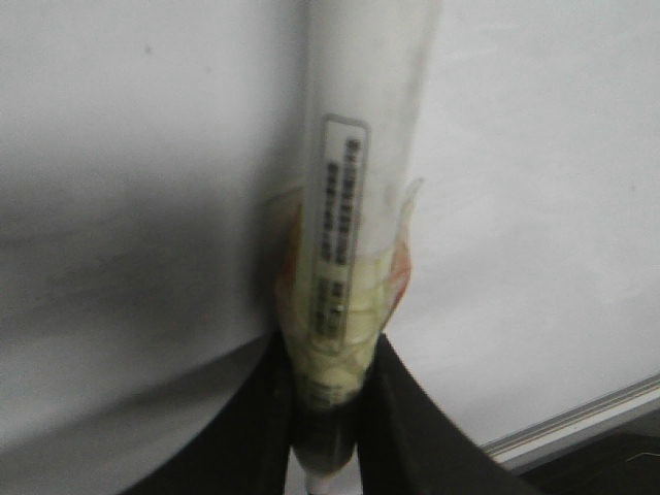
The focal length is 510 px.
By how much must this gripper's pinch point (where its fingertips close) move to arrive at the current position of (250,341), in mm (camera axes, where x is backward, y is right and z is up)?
(0, -18, 7)

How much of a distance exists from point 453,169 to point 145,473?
114 mm

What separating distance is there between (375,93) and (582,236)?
0.090m

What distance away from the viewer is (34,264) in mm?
90

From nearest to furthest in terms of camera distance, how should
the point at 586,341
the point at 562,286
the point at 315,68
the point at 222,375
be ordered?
1. the point at 315,68
2. the point at 222,375
3. the point at 562,286
4. the point at 586,341

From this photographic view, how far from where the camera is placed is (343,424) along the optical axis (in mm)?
98

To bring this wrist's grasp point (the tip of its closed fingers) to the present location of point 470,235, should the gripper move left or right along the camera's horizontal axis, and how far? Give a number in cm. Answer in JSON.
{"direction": "right", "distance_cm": 3.3}

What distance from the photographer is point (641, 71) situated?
10.2cm

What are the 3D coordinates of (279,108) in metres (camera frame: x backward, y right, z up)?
(-0.083, -0.008, 0.019)

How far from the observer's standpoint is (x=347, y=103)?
6.4cm

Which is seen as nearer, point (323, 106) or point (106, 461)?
point (323, 106)

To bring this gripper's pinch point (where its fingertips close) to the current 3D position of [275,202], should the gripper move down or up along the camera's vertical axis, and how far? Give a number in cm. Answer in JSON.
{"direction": "up", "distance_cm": 3.7}

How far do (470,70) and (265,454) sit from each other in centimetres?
7.2

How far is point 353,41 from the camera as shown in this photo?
0.061 meters

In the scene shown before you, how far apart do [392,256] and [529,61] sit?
45 millimetres

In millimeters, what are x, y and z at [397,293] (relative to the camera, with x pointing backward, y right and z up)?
(-97, 13, -13)

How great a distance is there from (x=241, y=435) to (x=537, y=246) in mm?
88

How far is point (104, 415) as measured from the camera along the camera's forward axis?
0.391 feet

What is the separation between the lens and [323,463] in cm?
10.3

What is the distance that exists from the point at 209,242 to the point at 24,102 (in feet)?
0.121

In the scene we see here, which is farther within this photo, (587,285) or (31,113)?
(587,285)

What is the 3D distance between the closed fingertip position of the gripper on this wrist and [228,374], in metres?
0.025

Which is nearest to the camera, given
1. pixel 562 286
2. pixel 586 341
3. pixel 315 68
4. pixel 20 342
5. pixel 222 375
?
pixel 315 68

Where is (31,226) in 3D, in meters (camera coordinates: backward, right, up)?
(-0.085, -0.050, 0.000)

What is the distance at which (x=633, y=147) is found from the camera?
115 mm

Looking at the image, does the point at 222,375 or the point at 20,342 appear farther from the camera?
the point at 222,375

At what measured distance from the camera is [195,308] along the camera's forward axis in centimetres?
10.6
